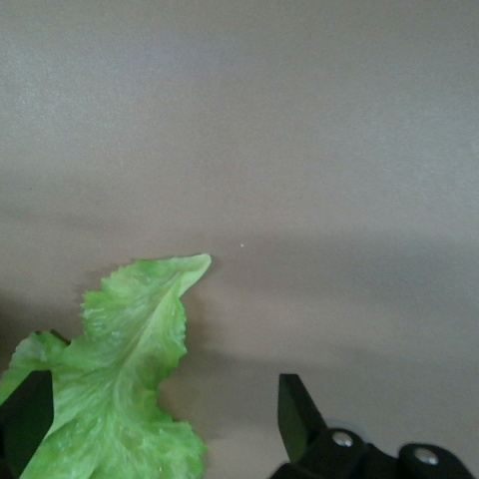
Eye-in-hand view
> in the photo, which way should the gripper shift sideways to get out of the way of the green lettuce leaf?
Right
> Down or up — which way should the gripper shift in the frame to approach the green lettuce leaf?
Down
